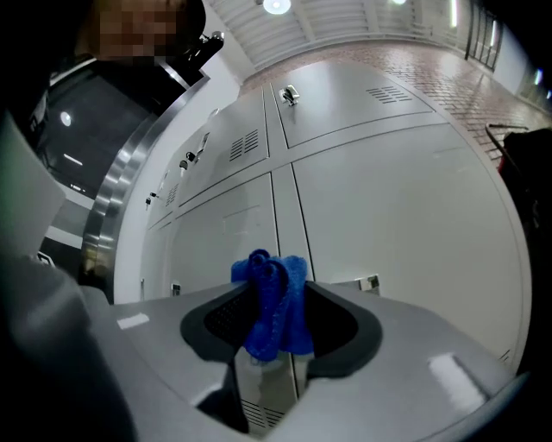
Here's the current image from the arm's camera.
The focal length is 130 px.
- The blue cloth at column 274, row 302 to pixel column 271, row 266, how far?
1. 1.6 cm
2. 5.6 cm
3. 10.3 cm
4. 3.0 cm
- 4.
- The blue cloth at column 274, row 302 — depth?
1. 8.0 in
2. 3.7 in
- 2.
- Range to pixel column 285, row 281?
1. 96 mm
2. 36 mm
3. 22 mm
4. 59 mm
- 1.
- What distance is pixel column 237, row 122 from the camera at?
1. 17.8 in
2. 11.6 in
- 2.
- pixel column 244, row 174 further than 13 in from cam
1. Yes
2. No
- 2.
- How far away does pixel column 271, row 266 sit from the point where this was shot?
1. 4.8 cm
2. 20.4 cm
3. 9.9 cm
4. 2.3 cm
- 3.
